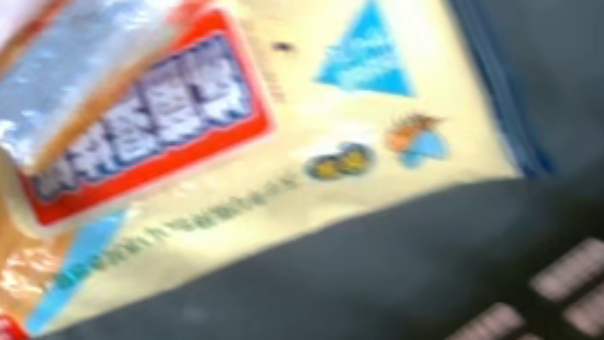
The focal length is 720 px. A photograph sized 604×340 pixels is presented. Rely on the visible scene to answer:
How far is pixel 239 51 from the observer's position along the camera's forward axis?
0.223 metres

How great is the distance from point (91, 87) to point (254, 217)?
8.1cm

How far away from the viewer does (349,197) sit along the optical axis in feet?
0.802

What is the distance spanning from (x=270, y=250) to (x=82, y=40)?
0.125 metres

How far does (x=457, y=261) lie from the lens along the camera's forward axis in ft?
0.915

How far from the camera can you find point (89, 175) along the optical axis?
0.742 ft

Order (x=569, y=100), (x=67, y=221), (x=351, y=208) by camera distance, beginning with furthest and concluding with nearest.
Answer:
(x=569, y=100) → (x=351, y=208) → (x=67, y=221)

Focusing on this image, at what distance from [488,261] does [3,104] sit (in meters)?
0.184

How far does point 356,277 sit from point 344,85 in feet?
0.272

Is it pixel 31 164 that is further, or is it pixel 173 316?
pixel 173 316

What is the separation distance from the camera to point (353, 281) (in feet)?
0.912

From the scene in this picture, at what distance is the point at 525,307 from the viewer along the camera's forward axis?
25.5 cm

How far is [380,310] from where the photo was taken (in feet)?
0.920

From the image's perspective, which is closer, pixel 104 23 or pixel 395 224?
pixel 104 23

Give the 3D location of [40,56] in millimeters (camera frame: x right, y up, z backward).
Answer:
(-66, 29, -174)

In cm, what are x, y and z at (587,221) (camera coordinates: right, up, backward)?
(10.0, -1.9, -27.2)

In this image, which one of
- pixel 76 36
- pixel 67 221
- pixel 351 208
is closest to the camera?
pixel 76 36

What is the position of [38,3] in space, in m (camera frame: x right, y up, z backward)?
(-0.080, 0.051, -0.212)

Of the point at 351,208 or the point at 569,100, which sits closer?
the point at 351,208

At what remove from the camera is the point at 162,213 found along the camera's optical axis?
9.16 inches

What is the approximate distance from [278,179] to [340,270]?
6.0cm

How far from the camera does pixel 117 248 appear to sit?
0.772ft

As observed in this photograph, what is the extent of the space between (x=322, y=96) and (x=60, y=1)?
87 millimetres
